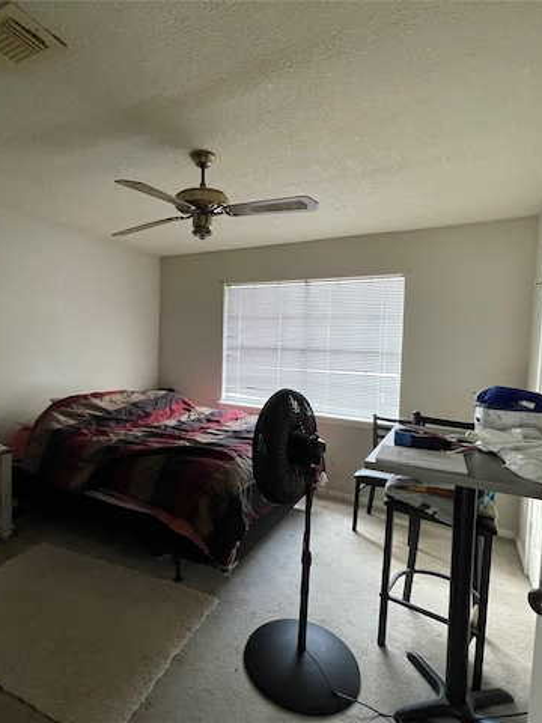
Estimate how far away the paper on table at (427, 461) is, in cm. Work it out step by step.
Edge pixels: (376, 454), (465, 463)
Actual size ~ 31.0 cm
Size in pixels = sqrt((465 - 376)**2 + (463 - 454)**2) = 89 px
Focal length ~ 380 px
Depth = focal length * actual size / size in pixels = 380 * 31.0 / 89 = 132.4 cm
